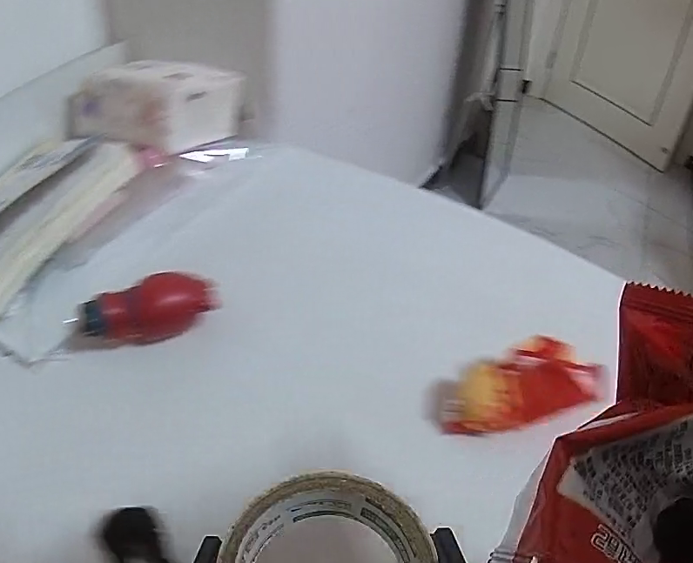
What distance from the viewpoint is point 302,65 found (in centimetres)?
87.6

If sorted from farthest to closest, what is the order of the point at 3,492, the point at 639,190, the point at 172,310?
1. the point at 639,190
2. the point at 172,310
3. the point at 3,492

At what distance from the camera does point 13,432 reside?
25.8 cm

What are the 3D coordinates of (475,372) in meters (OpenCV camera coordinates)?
(0.070, 0.048, 0.282)

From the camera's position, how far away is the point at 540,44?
2.551 meters

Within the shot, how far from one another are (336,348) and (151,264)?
152 millimetres

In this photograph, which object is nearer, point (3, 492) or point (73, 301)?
point (3, 492)

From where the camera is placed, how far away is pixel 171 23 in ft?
1.484

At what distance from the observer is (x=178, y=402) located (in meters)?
0.282

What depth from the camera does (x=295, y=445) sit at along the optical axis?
266 millimetres

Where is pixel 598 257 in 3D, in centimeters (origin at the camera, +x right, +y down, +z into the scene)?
(84.9, -12.4, 168.7)

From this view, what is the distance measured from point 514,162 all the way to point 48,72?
6.453 ft

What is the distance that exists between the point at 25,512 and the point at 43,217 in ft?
0.689

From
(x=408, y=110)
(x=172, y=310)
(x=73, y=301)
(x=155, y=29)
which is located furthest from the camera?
(x=408, y=110)

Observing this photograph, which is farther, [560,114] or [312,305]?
[560,114]

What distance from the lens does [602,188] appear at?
208.5cm

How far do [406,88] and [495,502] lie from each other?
1236 millimetres

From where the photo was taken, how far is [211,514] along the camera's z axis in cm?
23.4

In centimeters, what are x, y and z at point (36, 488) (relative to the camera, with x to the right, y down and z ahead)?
(-16.6, 10.1, 23.3)

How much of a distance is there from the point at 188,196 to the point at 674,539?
41.4cm

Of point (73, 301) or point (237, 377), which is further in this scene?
point (73, 301)

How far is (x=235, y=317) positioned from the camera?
13.08 inches

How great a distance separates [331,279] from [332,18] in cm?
71.5
